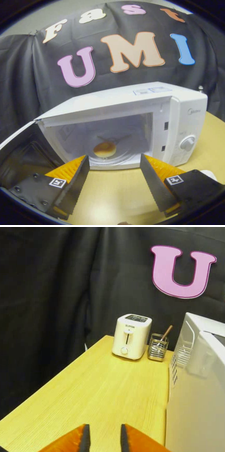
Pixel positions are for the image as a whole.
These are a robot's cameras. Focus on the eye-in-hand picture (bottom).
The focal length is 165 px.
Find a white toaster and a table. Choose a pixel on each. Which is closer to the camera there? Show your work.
White toaster: at (131, 336), depth ≈ 59.5 cm
Table: at (97, 387), depth ≈ 45.0 cm
Depths: 45.0 < 59.5
Closer: table
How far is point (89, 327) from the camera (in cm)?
89.8
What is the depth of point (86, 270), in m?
0.73
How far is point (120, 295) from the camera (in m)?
0.80
